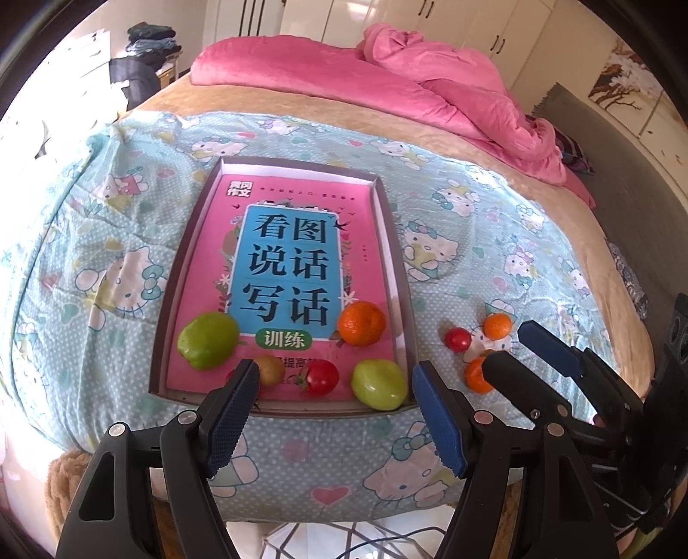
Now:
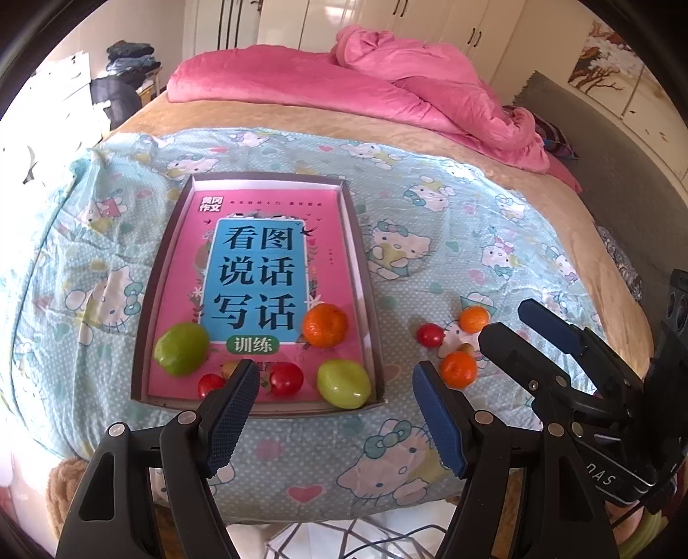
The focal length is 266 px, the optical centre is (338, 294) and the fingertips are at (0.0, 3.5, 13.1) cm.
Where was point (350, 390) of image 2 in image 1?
[387, 391]
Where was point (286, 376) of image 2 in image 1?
[322, 374]
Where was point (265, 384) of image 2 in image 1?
[298, 381]
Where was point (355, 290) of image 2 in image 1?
[389, 288]
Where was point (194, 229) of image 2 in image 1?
[221, 214]
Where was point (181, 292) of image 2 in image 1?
[206, 278]
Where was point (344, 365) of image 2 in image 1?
[382, 365]
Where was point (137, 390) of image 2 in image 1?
[155, 382]
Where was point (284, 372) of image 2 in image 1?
[320, 370]
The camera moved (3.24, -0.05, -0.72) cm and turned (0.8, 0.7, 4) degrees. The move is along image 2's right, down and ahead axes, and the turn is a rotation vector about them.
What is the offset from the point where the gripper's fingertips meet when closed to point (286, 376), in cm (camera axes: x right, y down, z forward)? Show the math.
Same point in image 1: (322, 374)
Lens distortion: too large to triangulate
Depth ~ 20.5 cm
Right of the camera ~ -4.3 cm
Down from the camera ~ 6.6 cm
Offset = (right, down, depth) - fingertips = (-4.3, 6.6, 20.5) - (0.0, 3.5, 13.1) = (-4.3, 3.1, 7.4) cm
Is that point where the fingertips would close? no
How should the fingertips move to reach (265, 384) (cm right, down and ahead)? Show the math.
Same point in image 1: (298, 381)
Lens distortion: too large to triangulate
Depth ~ 22.3 cm
Right of the camera ~ -6.6 cm
Down from the camera ~ 8.1 cm
Offset = (right, down, depth) - fingertips = (-6.6, 8.1, 22.3) - (0.0, 3.5, 13.1) = (-6.6, 4.6, 9.2) cm
Is that point where the fingertips would close? no
